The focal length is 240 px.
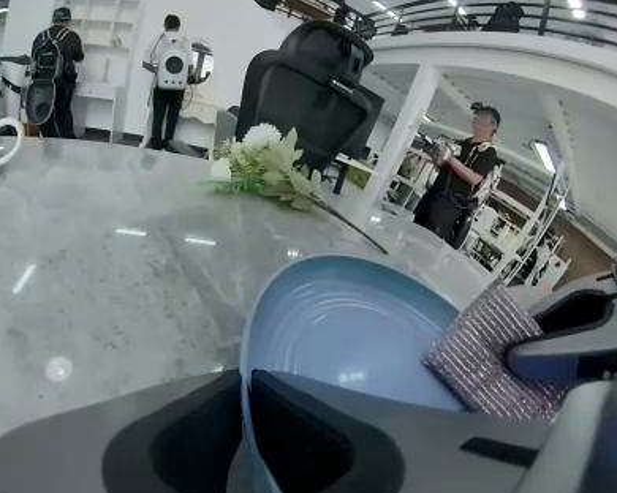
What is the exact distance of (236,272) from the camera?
0.20 metres

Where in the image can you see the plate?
[352,329]

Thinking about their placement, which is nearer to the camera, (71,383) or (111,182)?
(71,383)

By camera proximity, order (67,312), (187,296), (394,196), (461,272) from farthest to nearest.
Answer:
(394,196), (461,272), (187,296), (67,312)

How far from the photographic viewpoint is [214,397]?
0.07m

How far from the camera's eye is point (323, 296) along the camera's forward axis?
0.19 meters

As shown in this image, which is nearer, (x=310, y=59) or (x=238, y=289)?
(x=238, y=289)

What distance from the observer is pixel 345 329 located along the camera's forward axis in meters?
0.18

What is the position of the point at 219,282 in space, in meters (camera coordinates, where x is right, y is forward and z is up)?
(-0.070, 0.178, -0.029)

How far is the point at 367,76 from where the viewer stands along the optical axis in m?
4.29

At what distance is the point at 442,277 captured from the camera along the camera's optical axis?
430 millimetres

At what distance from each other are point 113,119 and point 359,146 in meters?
2.97

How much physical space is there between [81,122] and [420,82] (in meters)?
4.71

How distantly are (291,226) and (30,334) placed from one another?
29.5 centimetres

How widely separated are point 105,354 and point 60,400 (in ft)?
0.11

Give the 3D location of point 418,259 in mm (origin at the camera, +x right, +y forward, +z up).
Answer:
(204, 446, -24)

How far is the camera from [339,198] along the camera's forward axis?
0.58 metres

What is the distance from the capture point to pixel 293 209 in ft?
1.25
